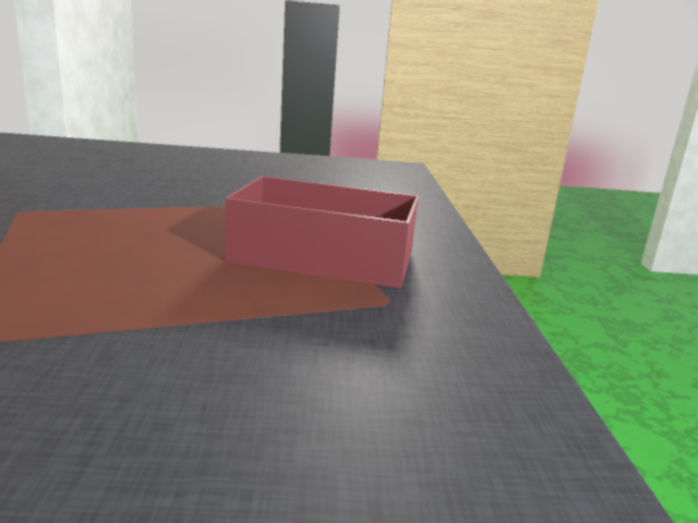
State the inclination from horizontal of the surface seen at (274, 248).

90°

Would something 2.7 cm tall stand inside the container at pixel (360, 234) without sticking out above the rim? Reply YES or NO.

YES

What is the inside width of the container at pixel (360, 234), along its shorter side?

8.0 cm

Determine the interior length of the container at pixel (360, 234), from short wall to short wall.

13.7 cm

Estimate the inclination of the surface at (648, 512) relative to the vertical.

90°

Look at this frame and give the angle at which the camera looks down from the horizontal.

21°

